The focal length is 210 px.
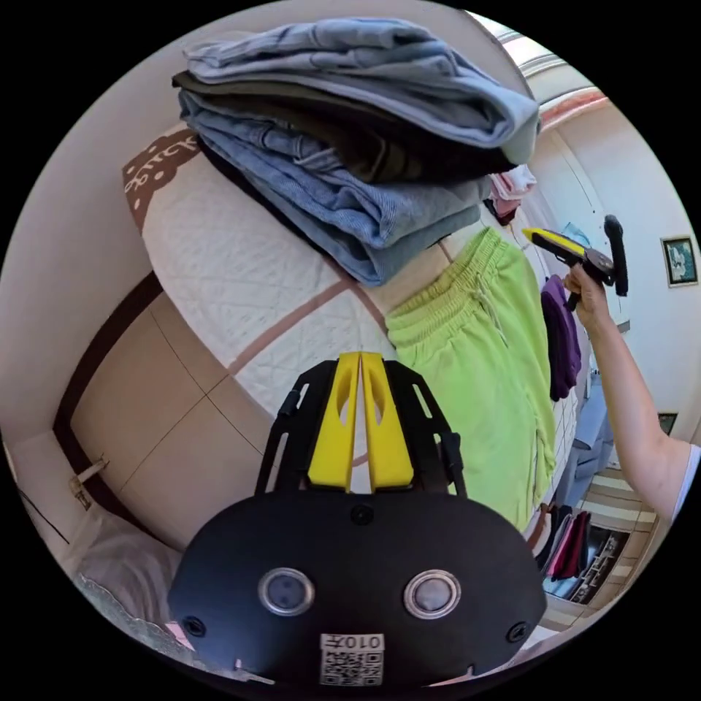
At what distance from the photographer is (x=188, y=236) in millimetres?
177

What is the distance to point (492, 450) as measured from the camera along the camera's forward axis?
13.13 inches

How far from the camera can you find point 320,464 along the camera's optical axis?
6.5cm

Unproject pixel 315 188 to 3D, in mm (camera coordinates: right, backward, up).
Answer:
(-32, -138, 143)

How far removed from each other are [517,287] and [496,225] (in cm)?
21.9

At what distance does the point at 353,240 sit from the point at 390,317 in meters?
0.11

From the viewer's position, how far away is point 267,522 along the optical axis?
0.141 feet

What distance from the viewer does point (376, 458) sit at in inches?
2.66

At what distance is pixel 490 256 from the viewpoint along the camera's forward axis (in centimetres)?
33.2

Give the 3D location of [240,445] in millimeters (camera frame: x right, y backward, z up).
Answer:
(-479, -751, -369)

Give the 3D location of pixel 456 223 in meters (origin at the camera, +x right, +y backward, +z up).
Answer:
(0.126, -0.200, 0.163)

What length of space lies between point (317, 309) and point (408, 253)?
0.383ft

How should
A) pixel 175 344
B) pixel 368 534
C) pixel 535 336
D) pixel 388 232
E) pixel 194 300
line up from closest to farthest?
pixel 368 534, pixel 388 232, pixel 194 300, pixel 535 336, pixel 175 344

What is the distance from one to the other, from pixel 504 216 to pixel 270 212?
1.986 ft

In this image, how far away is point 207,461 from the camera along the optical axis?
0.69 meters

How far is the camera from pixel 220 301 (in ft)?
0.66

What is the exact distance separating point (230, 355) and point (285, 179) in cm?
19.9

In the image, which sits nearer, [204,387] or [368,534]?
[368,534]

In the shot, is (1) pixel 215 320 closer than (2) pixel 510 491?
Yes

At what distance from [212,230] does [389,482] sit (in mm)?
298

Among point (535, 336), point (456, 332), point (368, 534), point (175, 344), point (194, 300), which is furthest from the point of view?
point (175, 344)

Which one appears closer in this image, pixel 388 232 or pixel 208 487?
pixel 388 232

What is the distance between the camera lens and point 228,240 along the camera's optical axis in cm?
19.5
